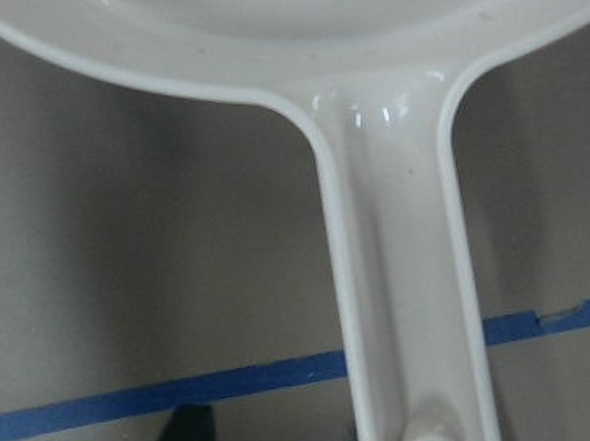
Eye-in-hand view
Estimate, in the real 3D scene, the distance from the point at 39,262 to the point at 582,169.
17.8 centimeters
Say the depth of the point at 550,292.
23.5 centimeters
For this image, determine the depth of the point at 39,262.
23.9 centimeters
